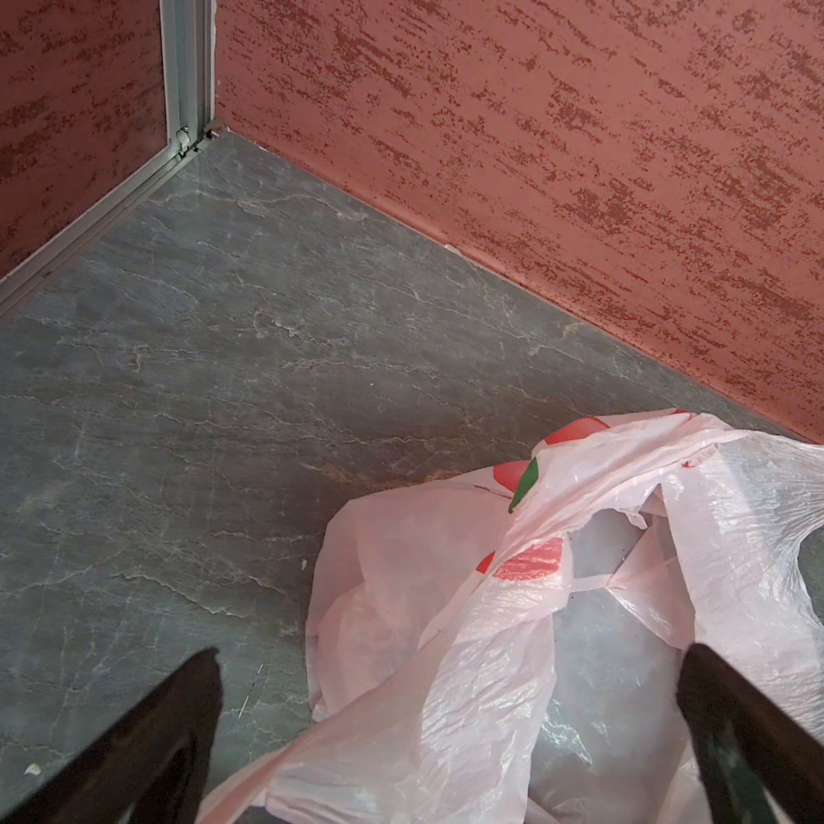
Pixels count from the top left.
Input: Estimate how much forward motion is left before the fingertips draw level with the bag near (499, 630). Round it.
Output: Around 0.09 m.
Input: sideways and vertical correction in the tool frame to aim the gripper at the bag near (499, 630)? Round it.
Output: 0.02 m to the right, 0.10 m down.
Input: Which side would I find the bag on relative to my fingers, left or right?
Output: Right.
